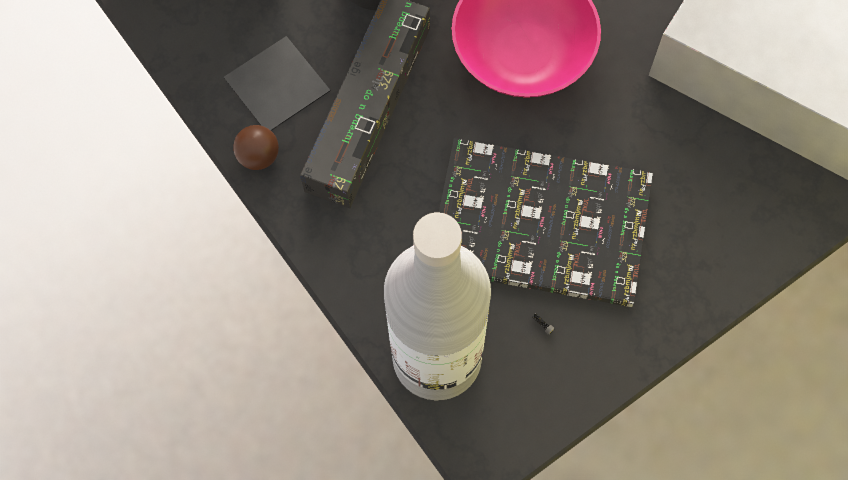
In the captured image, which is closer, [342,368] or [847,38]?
[847,38]

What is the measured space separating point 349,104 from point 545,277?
22.9 centimetres

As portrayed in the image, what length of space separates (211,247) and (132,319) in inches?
5.78

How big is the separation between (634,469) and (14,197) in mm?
946

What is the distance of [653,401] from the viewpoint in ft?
5.38

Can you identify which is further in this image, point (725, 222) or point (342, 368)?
point (342, 368)

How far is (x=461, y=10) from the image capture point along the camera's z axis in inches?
43.94

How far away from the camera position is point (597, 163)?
108.7 cm

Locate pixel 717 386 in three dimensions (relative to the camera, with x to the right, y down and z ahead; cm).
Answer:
(39.5, 19.7, 164.7)

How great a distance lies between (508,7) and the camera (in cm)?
114.5

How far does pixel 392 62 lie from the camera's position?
109.1cm

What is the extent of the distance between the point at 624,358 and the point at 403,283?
0.28 meters

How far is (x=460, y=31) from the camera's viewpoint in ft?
3.66

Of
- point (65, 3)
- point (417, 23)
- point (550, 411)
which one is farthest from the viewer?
point (65, 3)

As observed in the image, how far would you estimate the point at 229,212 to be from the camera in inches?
68.46

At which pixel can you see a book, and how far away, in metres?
(549, 219), 1.070 metres

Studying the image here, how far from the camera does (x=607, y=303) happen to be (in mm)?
1056

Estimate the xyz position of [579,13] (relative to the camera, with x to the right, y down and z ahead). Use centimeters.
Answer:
(14.3, -20.8, 112.6)

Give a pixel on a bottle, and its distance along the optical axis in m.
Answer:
[437,311], 0.828 m
